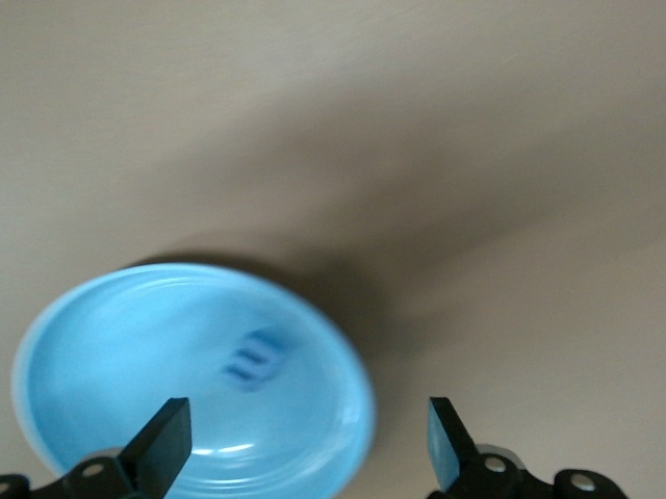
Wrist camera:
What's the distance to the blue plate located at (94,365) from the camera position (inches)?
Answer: 9.3 inches
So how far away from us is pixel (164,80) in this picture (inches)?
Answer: 7.4 inches
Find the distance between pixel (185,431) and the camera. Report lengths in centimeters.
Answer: 14.4 centimeters
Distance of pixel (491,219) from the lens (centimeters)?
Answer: 21.4 centimeters
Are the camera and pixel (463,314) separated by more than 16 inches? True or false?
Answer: false
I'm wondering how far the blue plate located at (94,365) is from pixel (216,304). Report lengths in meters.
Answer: 0.087 meters
